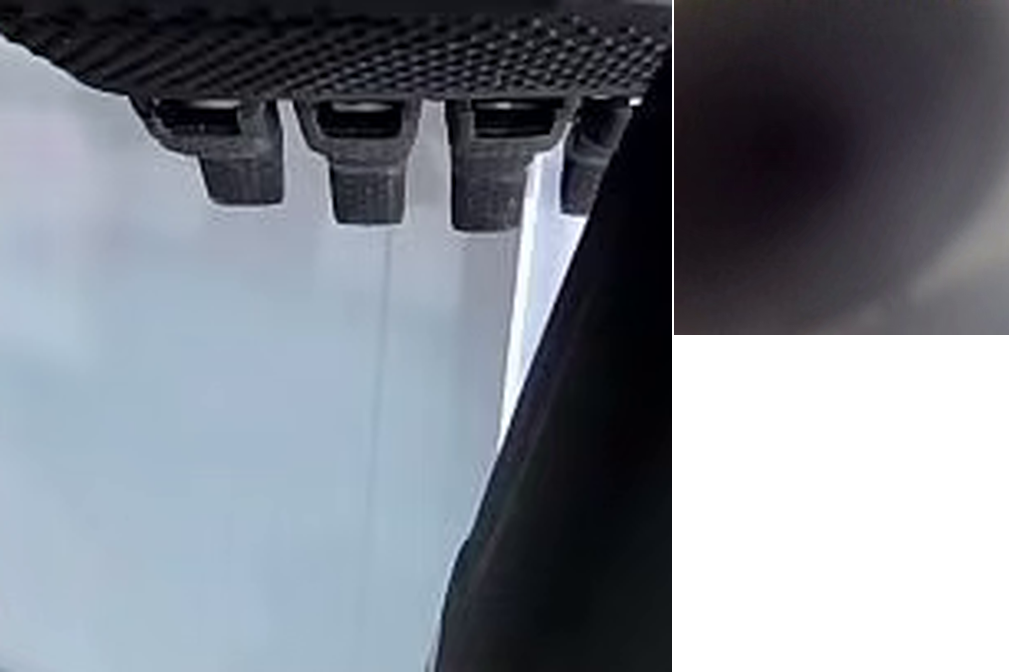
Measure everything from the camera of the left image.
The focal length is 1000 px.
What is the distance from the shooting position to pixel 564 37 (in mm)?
83

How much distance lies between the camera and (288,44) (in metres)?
0.09

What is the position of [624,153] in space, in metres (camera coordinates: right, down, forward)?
(0.020, -0.013, 0.067)

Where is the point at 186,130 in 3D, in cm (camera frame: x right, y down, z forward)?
(-2.0, -2.8, 13.7)

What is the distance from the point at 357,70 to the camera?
0.308ft

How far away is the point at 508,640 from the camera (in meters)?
0.08

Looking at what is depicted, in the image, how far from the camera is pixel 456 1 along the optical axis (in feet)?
0.20

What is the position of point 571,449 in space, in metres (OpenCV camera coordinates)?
(0.017, 0.008, 0.072)

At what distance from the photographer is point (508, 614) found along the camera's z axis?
0.08 m

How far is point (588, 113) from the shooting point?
14.3 centimetres

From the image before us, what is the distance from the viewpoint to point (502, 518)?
81mm

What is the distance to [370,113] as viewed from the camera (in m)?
0.15
